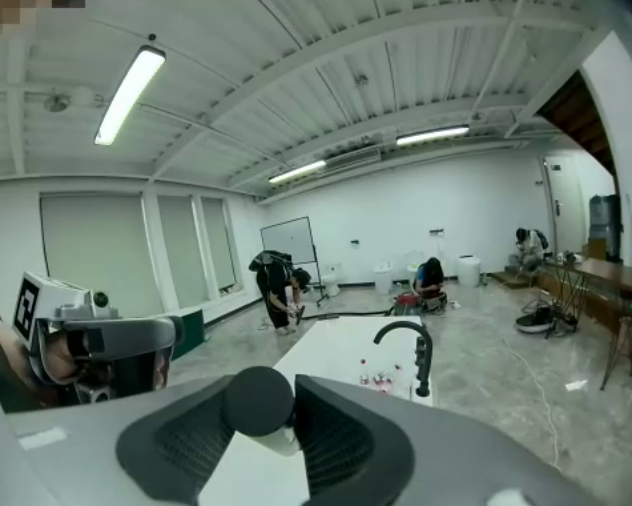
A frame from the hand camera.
From the camera, how far is the spot at (321, 137)? [metres] Just the number.
3.3
Measure the straight-line distance from the spot at (276, 336) to the spot at (238, 183). [metres] Just the number.
3.2
How far away does the spot at (238, 183) sit from the point where this was shot? [metres] Just the number.
4.0
How far into the scene is the spot at (228, 191), counting from the camera? [metres] Just the number.
4.4
In this photo, does the spot at (254, 208) lie less than 11 meters from the point the shot was taken from?
yes
From this vantage point, how far off is the spot at (208, 109)? [metres] Just the number.
1.9
Compute the depth of the spot at (236, 133) in camera coordinates. [metres] Just the number.
2.6
Say the depth of the spot at (276, 336). [metres] Just the number.
2.7
